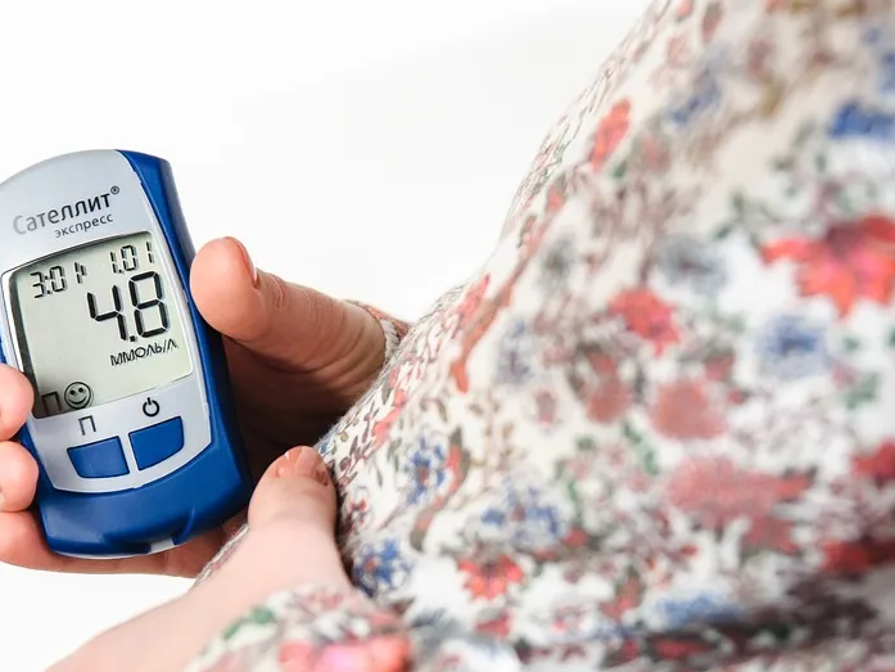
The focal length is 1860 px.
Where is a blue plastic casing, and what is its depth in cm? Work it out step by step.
Position in the image: (170, 492)
Opposite edges: (121, 150), (157, 551)
Span in the image = sqrt((157 - 121)^2 + (551 - 150)^2) = 403 px
True span: about 9.3 cm
Distance from the camera = focal length * true span / span in the image = 1860 * 9.3 / 403 = 42.9 cm
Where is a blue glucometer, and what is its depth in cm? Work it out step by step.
Position in the image: (111, 353)
Opposite edges: (58, 157), (161, 548)
Span in the image = sqrt((161 - 58)^2 + (548 - 157)^2) = 404 px
True span: about 9.3 cm
Distance from the camera = focal length * true span / span in the image = 1860 * 9.3 / 404 = 42.8 cm
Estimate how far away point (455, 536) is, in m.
0.329
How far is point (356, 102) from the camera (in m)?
0.545
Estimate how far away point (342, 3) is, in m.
0.539
